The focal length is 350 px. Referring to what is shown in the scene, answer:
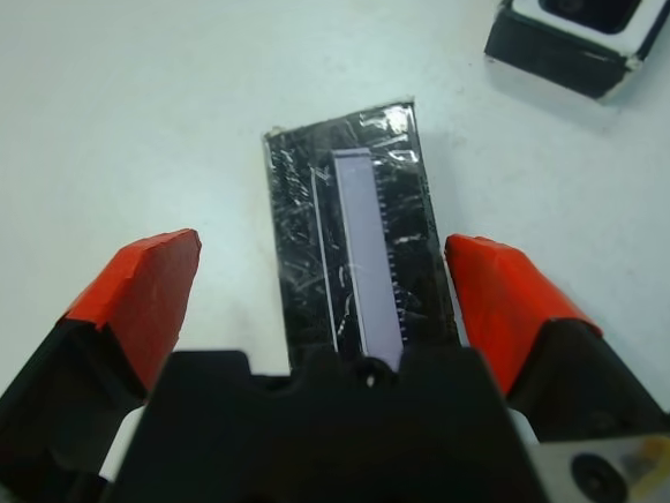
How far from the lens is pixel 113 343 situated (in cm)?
7.3

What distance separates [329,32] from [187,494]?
177 mm

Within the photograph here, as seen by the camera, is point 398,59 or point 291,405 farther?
point 398,59

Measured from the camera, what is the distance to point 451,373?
55 mm

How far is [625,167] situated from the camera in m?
0.127

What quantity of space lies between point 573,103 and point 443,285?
3.47 inches

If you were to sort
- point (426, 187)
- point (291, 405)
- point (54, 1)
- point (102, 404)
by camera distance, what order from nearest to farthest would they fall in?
point (291, 405)
point (102, 404)
point (426, 187)
point (54, 1)

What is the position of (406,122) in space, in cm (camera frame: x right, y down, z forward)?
(2.4, -4.4, 12.2)

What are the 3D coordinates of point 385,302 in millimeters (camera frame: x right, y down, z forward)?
(17, 17, 114)

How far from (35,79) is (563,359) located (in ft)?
0.942

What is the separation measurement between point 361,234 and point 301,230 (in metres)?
0.022

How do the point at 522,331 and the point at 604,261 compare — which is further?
the point at 604,261

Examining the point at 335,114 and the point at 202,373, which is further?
the point at 335,114

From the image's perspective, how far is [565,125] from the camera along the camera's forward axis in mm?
134

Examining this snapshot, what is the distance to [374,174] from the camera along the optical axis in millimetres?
121

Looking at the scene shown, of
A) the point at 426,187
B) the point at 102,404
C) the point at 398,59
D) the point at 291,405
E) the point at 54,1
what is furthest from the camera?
the point at 54,1

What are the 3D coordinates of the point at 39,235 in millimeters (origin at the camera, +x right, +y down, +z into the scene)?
(-160, -9, 182)

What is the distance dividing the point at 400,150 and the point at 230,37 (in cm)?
11.4

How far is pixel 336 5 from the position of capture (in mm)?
163

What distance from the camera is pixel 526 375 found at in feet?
0.259

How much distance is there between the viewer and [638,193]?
12.5cm

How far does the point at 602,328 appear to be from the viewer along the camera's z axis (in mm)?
120
